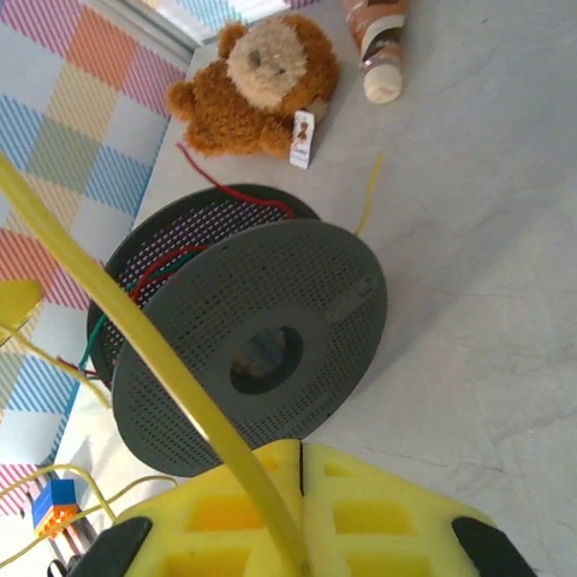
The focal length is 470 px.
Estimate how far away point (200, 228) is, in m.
0.293
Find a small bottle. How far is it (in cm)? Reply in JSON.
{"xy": [376, 21], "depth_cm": 41.6}
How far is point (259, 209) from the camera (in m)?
0.304
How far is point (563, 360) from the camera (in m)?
0.282
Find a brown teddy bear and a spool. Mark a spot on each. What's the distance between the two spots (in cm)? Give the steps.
Brown teddy bear: at (274, 71), depth ~ 45.0 cm
Spool: at (272, 315), depth ~ 26.5 cm
Gap in the image plane ~ 22.3 cm
Depth gap = 45.0 - 26.5 = 18.5 cm
Total distance = sqrt(gap in the image plane**2 + depth gap**2) = sqrt(22.3**2 + 18.5**2) = 29.0 cm
